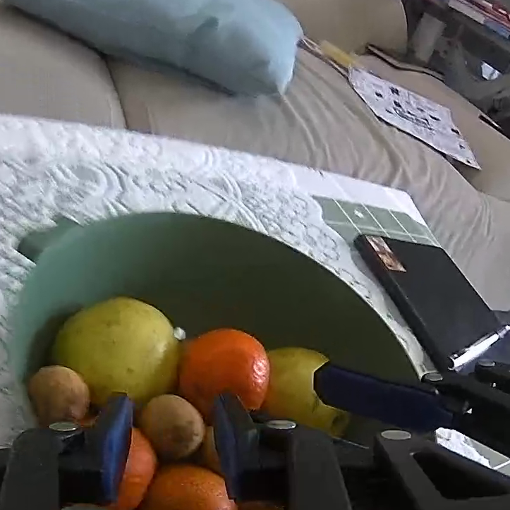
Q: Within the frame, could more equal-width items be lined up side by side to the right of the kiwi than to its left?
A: Yes
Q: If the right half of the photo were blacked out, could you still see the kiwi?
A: Yes
